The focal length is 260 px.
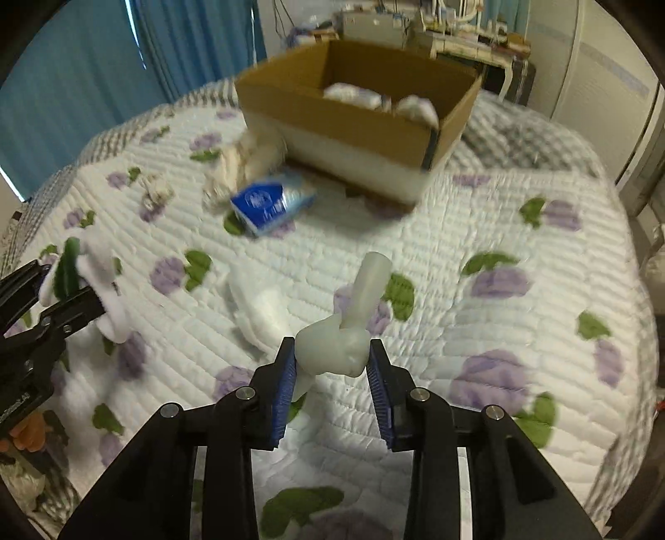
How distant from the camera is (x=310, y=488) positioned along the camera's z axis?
0.103 m

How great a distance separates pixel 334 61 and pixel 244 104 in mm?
176

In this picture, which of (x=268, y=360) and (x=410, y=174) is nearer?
(x=268, y=360)

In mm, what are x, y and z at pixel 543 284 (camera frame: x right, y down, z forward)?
(159, 4, 144)

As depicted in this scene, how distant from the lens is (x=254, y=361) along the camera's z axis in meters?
0.169

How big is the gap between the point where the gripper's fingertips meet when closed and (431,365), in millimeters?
62

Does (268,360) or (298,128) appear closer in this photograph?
(268,360)

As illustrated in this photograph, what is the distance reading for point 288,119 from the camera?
0.203 meters

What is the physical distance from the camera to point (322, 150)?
0.714 feet

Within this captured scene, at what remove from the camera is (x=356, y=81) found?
0.960 ft

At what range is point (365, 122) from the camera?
169mm

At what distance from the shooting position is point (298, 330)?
0.186m

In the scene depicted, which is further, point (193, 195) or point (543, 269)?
point (193, 195)

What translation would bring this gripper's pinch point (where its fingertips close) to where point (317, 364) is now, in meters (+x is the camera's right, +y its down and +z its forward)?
(-0.008, 0.001, -0.023)

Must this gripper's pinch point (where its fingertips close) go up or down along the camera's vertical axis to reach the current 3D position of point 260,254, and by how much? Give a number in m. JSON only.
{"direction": "up", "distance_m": 0.058}

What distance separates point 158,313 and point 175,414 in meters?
0.157

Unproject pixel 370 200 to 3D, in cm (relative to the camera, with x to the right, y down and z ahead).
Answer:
(3.8, -7.9, 24.9)

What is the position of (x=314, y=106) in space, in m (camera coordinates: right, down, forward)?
(-0.015, -0.142, 0.177)

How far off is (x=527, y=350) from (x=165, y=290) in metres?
0.278

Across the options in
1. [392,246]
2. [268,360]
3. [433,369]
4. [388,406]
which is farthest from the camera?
[392,246]

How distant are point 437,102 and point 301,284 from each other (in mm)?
292

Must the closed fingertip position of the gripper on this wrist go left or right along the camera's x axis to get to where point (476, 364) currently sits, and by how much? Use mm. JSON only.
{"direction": "right", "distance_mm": 79}

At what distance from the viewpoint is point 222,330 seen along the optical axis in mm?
180

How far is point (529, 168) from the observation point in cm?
21.0

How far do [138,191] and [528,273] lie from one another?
0.457 m

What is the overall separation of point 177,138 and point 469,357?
0.451m

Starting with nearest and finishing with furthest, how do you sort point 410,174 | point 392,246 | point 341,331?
1. point 341,331
2. point 410,174
3. point 392,246
